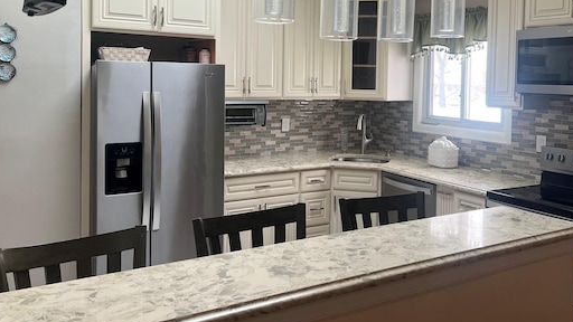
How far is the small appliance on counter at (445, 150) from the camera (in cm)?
393.0
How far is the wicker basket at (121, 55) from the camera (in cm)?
311.3
